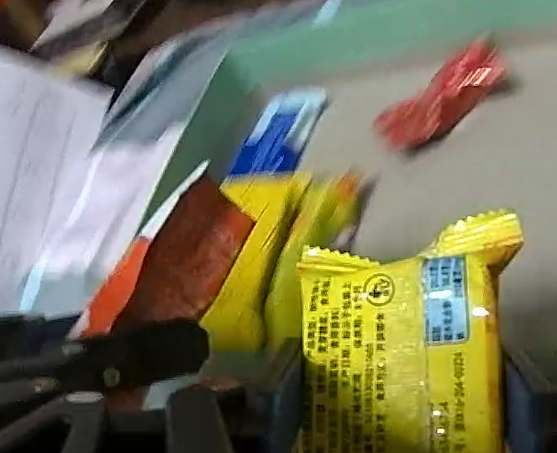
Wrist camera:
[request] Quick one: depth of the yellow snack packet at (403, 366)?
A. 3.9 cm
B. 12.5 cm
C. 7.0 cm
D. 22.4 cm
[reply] B
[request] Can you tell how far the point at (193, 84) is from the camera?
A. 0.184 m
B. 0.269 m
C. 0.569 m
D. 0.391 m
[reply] C
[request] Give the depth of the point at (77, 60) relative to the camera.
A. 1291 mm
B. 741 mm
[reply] B
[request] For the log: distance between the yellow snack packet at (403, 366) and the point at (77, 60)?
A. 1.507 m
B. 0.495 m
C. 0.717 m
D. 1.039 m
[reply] C
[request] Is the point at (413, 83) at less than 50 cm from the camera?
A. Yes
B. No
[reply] A
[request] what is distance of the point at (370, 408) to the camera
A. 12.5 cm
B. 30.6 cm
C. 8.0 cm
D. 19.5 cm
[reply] A
